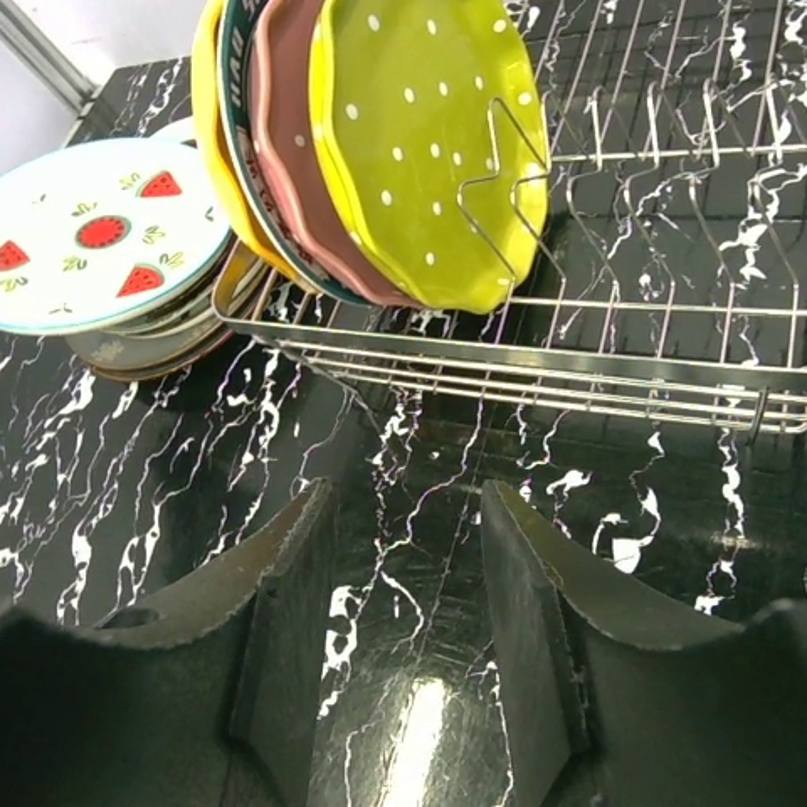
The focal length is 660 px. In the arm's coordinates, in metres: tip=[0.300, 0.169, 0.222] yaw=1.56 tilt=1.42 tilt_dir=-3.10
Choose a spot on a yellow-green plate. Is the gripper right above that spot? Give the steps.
Yellow-green plate: at (411, 79)
Spot straight below the gripper: (575, 655)
Gap right in the picture ≈ -0.023 m
Gap up in the picture ≈ 0.258 m
Picture right, in the arm's axes = (cos(yaw), sin(yaw)) = (cos(1.56), sin(1.56)) = (0.011, 1.000)
Picture up, in the arm's axes = (-sin(yaw), cos(yaw)) = (-1.000, 0.011)
Move = gap right × picture right + gap up × picture up = -0.023 × (0.011, 1.000) + 0.258 × (-1.000, 0.011) = (-0.258, -0.020) m
New position = tip + move = (0.300, 0.169) + (-0.258, -0.020) = (0.042, 0.149) m
Length of the move = √((-0.258)² + (-0.020)²) = 0.259 m
Lined up (within 0.02 m)? 0.259 ≥ 0.02, so no
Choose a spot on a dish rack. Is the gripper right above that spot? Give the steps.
Dish rack: at (713, 284)
Spot straight below the gripper: (575, 655)
Gap right in the picture ≈ 0.105 m
Gap up in the picture ≈ 0.191 m
Picture right, in the arm's axes = (cos(yaw), sin(yaw)) = (cos(1.56), sin(1.56)) = (0.011, 1.000)
Picture up, in the arm's axes = (-sin(yaw), cos(yaw)) = (-1.000, 0.011)
Move = gap right × picture right + gap up × picture up = 0.105 × (0.011, 1.000) + 0.191 × (-1.000, 0.011) = (-0.190, 0.107) m
New position = tip + move = (0.300, 0.169) + (-0.190, 0.107) = (0.110, 0.276) m
Length of the move = √((-0.190)² + 0.107²) = 0.218 m
Lined up (within 0.02 m)? 0.218 ≥ 0.02, so no
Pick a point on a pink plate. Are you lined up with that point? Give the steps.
Pink plate: at (279, 41)
Spot straight below the gripper: (575, 655)
Gap right in the picture ≈ -0.069 m
Gap up in the picture ≈ 0.246 m
Picture right, in the arm's axes = (cos(yaw), sin(yaw)) = (cos(1.56), sin(1.56)) = (0.011, 1.000)
Picture up, in the arm's axes = (-sin(yaw), cos(yaw)) = (-1.000, 0.011)
Move = gap right × picture right + gap up × picture up = -0.069 × (0.011, 1.000) + 0.246 × (-1.000, 0.011) = (-0.247, -0.066) m
New position = tip + move = (0.300, 0.169) + (-0.247, -0.066) = (0.053, 0.103) m
Length of the move = √((-0.247)² + (-0.066)²) = 0.256 m
Lined up (within 0.02 m)? 0.256 ≥ 0.02, so no
